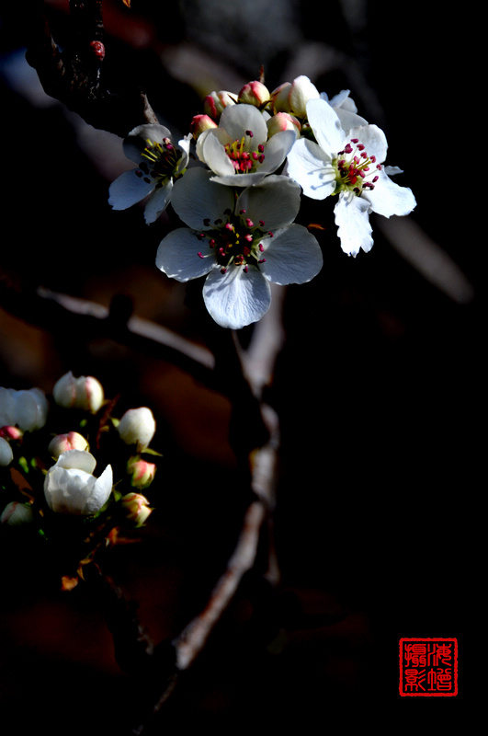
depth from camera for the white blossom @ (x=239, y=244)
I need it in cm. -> approximately 13.5 centimetres
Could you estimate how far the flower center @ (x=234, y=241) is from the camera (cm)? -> approximately 13.5 centimetres
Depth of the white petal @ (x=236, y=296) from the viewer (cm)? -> approximately 13.2 centimetres
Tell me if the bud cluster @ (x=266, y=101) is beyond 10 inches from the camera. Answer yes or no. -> no
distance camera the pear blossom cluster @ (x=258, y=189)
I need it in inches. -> approximately 5.0 inches
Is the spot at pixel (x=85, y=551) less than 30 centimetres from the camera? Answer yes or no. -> yes
